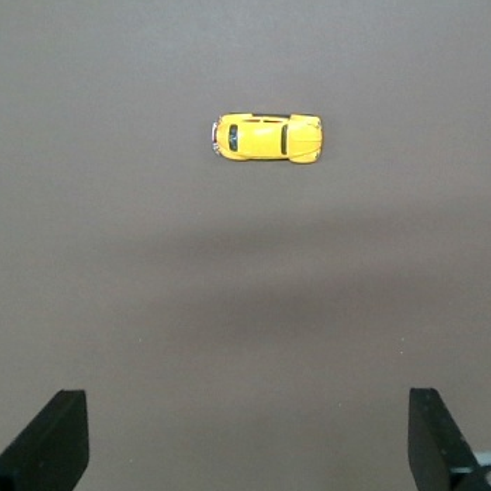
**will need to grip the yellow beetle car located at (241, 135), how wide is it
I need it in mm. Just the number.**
45

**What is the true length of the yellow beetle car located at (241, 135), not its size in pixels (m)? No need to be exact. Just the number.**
0.11

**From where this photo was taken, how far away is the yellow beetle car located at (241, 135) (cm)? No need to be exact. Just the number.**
53

